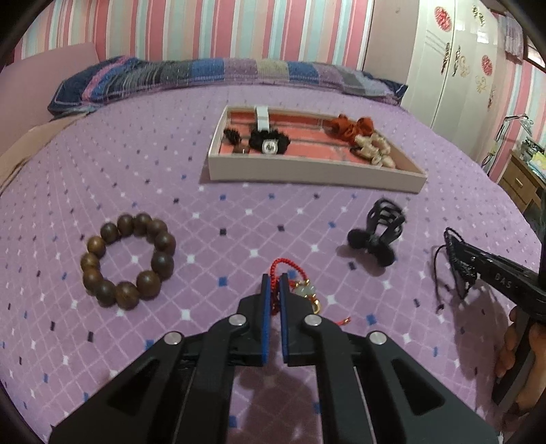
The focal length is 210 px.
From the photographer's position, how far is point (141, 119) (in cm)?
44.1

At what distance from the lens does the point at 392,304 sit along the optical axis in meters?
0.14

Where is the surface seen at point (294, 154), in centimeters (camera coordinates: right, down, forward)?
(3.3, -10.9, 31.5)

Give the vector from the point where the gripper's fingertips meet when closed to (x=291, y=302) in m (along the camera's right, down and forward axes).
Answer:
(0.009, 0.001, -0.040)

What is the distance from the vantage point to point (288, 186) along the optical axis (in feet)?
0.82

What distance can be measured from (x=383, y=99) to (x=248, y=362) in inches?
57.50

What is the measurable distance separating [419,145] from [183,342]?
71.2cm

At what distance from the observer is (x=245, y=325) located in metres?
0.07

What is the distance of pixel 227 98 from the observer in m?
0.58

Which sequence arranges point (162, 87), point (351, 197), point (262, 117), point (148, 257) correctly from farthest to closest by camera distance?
point (162, 87)
point (262, 117)
point (351, 197)
point (148, 257)

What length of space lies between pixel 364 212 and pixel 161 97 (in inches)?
34.07

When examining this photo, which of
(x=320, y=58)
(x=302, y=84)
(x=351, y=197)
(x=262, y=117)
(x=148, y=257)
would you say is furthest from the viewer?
(x=320, y=58)

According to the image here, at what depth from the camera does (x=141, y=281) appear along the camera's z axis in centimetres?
12.5

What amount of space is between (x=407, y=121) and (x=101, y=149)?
1.15 meters

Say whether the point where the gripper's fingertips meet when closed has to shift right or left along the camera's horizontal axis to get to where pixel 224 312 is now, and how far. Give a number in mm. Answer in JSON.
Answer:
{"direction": "left", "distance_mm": 34}

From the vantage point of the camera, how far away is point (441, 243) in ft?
0.67

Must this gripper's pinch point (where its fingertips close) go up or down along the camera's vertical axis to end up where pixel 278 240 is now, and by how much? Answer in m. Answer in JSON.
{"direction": "up", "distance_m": 0.021}

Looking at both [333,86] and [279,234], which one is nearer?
[279,234]

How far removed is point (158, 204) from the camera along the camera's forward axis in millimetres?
206

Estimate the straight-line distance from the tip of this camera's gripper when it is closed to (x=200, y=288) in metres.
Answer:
0.06

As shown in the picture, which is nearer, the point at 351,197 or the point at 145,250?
the point at 145,250

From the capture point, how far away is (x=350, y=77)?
3.245ft

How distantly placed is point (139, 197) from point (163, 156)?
107 mm

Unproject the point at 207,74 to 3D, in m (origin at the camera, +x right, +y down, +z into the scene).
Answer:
(-0.314, -0.722, 0.789)

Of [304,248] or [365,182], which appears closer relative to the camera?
[304,248]

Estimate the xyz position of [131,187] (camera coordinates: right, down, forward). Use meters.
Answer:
(-0.184, -0.048, 0.225)

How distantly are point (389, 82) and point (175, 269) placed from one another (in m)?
1.64
